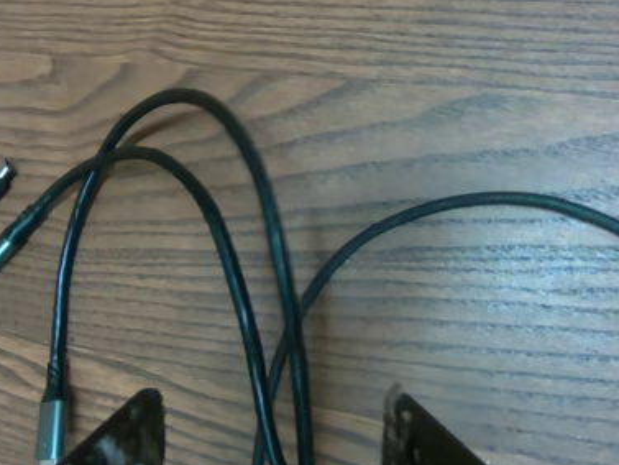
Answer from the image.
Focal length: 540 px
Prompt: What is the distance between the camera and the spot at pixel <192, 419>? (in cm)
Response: About 19.6 cm from the camera.

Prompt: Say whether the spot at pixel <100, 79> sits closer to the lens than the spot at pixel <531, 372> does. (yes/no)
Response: No.

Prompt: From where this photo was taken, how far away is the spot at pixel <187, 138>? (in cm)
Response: It's about 21.1 cm away.

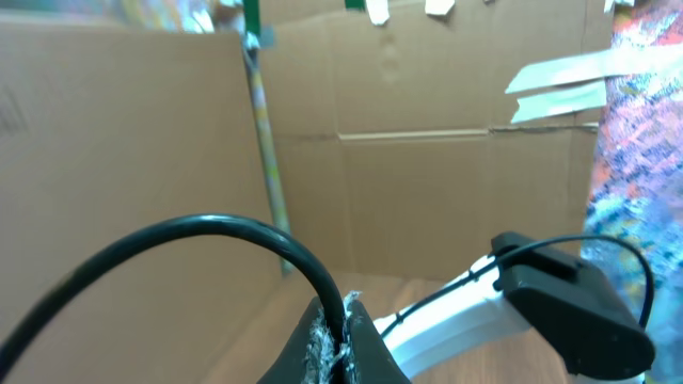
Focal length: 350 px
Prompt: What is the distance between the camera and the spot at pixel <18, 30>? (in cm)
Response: About 46.8 cm from the camera.

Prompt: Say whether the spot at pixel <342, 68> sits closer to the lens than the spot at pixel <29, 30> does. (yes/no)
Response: No.

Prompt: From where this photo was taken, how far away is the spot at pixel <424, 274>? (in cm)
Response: It's about 103.4 cm away.

